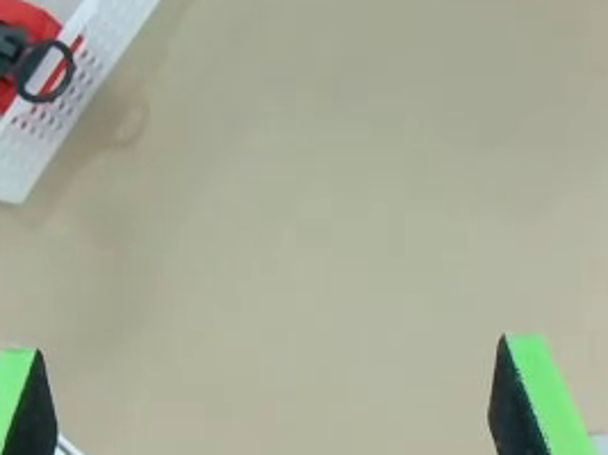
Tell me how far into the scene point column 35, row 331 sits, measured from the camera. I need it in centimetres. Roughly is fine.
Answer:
51 centimetres
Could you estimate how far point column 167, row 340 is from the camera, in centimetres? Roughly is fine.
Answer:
49 centimetres
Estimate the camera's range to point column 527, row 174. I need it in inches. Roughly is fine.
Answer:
18 inches
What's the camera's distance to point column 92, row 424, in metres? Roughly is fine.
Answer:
0.49 metres
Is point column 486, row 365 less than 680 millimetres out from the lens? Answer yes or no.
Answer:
yes
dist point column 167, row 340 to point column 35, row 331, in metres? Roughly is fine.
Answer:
0.09 metres
